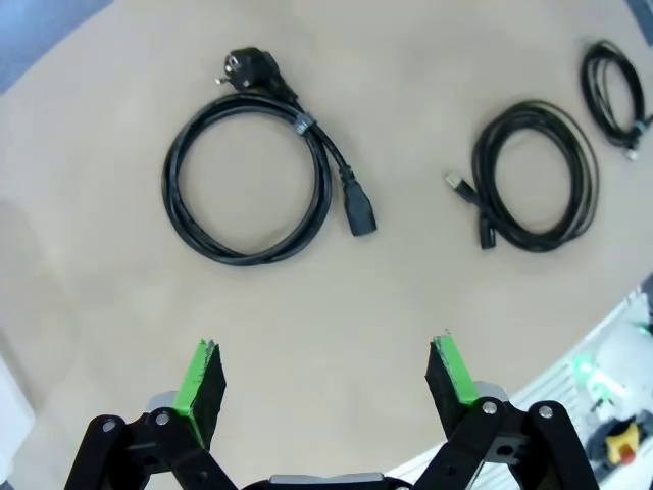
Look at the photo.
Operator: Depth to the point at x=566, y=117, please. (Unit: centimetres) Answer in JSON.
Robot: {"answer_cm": 34.1}
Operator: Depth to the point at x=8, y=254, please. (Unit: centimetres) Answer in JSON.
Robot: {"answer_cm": 29.5}
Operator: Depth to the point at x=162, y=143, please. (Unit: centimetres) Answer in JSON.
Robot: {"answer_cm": 30.2}
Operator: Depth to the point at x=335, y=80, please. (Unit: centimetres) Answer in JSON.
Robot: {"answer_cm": 31.1}
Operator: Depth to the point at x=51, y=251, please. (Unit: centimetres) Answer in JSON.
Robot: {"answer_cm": 30.2}
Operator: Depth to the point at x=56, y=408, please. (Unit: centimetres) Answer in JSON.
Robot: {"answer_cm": 32.2}
